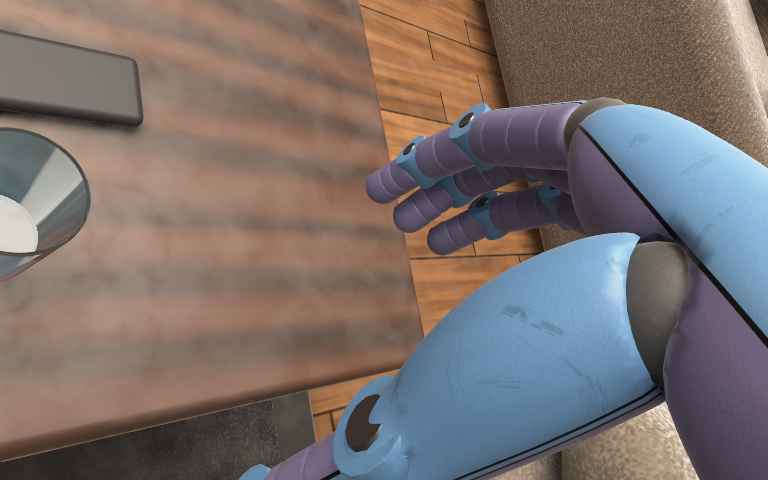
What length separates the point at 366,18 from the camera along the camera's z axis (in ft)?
4.49

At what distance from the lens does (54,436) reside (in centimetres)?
33.7

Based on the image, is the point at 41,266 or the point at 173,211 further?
the point at 173,211

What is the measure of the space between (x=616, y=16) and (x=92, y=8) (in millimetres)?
1253

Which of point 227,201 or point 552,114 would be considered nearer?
point 552,114

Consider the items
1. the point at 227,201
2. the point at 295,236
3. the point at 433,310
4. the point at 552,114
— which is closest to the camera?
the point at 552,114

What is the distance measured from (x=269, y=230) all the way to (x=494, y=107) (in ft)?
4.34

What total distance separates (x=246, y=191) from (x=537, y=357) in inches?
16.34

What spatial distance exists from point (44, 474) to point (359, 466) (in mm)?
749

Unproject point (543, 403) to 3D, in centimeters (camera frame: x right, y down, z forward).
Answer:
(2.4, 2.5, 8.6)

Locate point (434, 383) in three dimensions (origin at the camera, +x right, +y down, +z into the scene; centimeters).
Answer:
(0.8, 2.4, 9.5)

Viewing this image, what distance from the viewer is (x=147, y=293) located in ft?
1.30

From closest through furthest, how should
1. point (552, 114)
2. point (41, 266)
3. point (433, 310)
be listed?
point (552, 114), point (41, 266), point (433, 310)

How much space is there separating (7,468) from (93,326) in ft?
1.45

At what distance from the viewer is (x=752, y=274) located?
2.79 inches

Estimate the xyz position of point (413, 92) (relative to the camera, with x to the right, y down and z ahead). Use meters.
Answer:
(0.074, -0.370, 1.420)

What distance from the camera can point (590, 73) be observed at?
139.1 centimetres

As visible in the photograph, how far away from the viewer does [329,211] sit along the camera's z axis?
52.8 centimetres

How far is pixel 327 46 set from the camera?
585mm

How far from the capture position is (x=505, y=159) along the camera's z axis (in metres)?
0.16

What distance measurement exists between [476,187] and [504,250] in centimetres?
133.3

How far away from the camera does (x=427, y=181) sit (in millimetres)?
208

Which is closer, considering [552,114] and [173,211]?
[552,114]
